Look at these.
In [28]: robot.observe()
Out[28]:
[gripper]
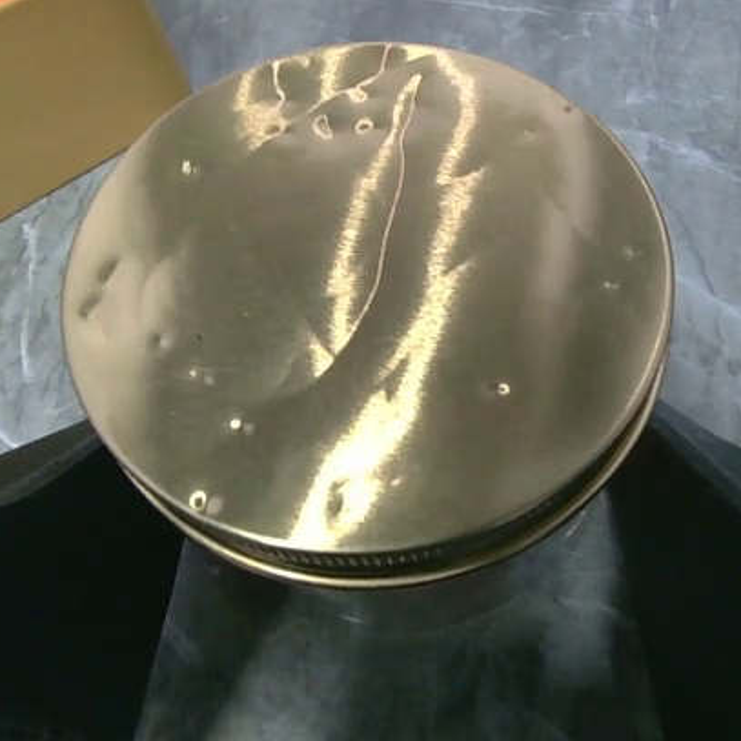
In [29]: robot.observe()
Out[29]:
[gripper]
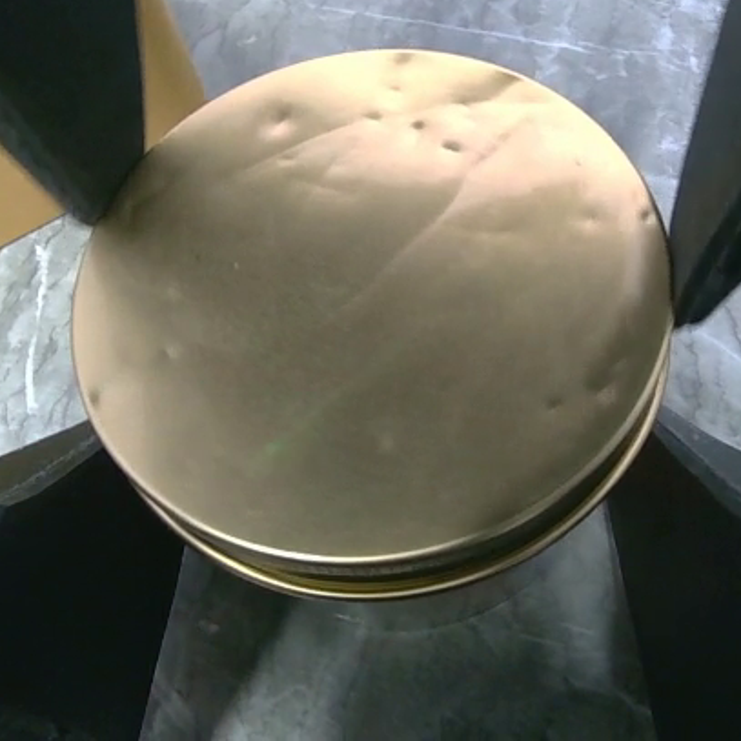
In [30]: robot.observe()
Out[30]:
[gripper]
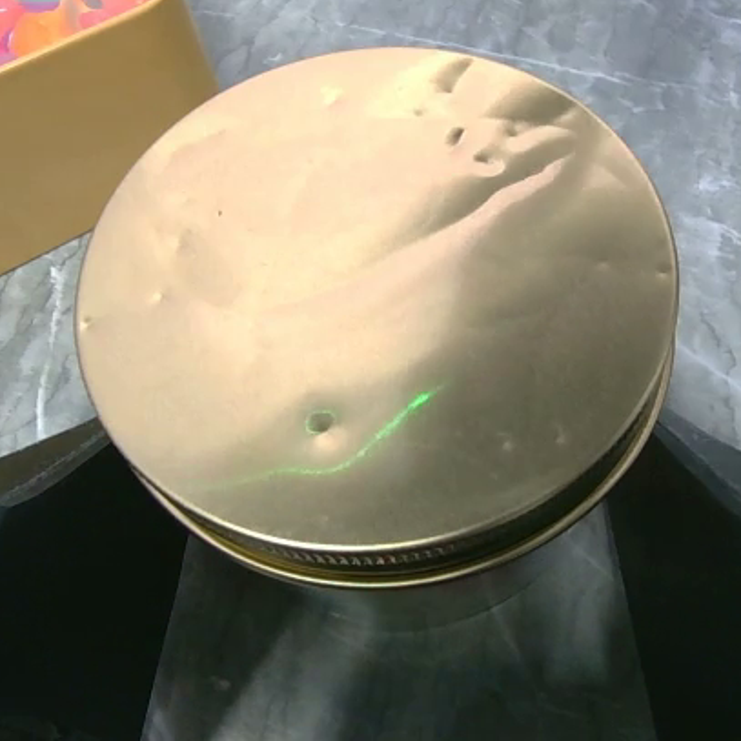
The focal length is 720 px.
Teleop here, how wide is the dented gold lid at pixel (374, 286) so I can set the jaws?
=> 7.8 cm.
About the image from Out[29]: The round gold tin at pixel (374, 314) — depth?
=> 9.0 cm.
